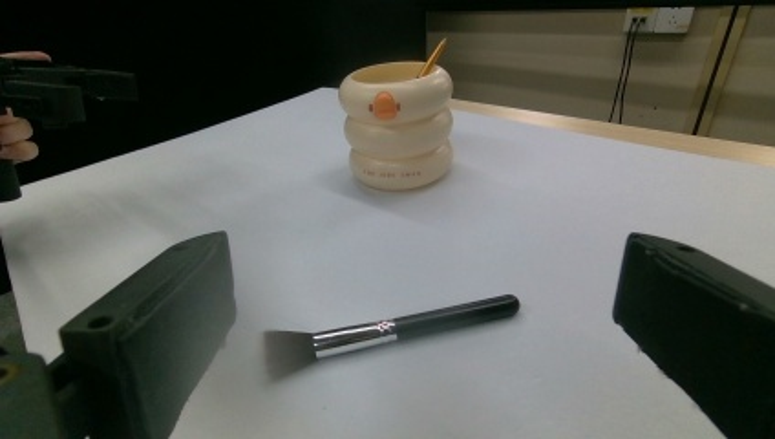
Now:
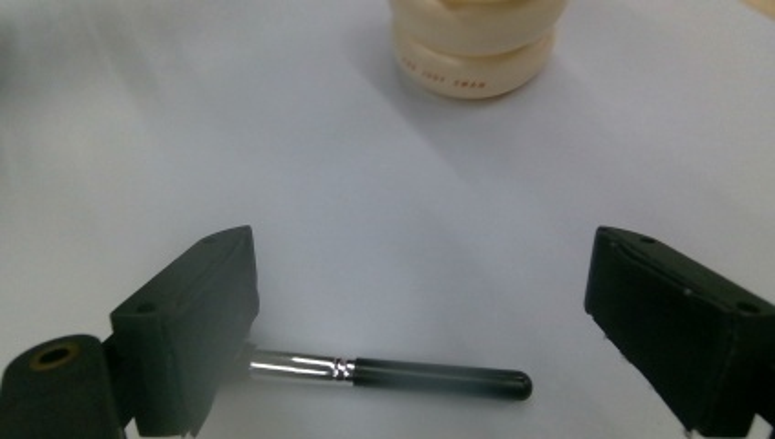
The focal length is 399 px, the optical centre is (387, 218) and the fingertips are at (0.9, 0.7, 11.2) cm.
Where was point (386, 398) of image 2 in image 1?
[422, 342]
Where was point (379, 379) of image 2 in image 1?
[413, 326]
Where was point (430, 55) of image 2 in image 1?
[381, 164]
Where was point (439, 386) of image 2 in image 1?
[457, 317]
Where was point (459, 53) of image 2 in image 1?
[399, 157]
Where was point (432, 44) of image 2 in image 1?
[381, 156]
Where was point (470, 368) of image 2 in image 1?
[474, 302]
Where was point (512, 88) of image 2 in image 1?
[437, 177]
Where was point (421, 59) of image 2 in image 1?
[376, 166]
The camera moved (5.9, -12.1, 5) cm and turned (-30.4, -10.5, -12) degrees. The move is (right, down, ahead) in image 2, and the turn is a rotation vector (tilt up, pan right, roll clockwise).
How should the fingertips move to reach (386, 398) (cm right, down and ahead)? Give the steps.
Same point in image 1: (422, 342)
Lens distortion: small
With the camera's turn undone = (422, 342) rotated by (30.4, 10.5, 12) degrees = (493, 139)
Shift in y = 139 - 398 = -259 px
Pixels from centre = 139 - 218 = -79 px
Depth = (focal length * move down - pixels from centre * move ahead) / shift = (399 * (-12.1) - (-79) * 5) / (-259) = (-4827.9 - (-395)) / (-259) = -4432.9 / (-259) = 17.1 cm
Right of the camera = (x - centre x) * depth / focal length = (386 - 387) * 17.1 / 399 = 0.0 cm
Down from the camera = (y - centre y) * depth / focal length = (398 - 218) * 17.1 / 399 = 7.7 cm
Offset = (right, down, depth) - fingertips = (0.0, 7.7, 17.1) - (0.9, 0.7, 11.2) = (-0.9, 7.0, 5.9) cm
Between the fingers? no
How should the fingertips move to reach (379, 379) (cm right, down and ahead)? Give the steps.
Same point in image 1: (413, 326)
Lens distortion: small
With the camera's turn undone = (413, 326) rotated by (30.4, 10.5, 12) degrees = (488, 122)
Shift in y = 122 - 379 = -257 px
Pixels from centre = 122 - 218 = -96 px
Depth = (focal length * move down - pixels from centre * move ahead) / shift = (399 * (-12.1) - (-96) * 5) / (-257) = (-4827.9 - (-480)) / (-257) = -4347.9 / (-257) = 16.9 cm
Right of the camera = (x - centre x) * depth / focal length = (379 - 387) * 16.9 / 399 = -0.3 cm
Down from the camera = (y - centre y) * depth / focal length = (379 - 218) * 16.9 / 399 = 6.8 cm
Offset = (right, down, depth) - fingertips = (-0.3, 6.8, 16.9) - (0.9, 0.7, 11.2) = (-1.2, 6.1, 5.7) cm
Between the fingers? no
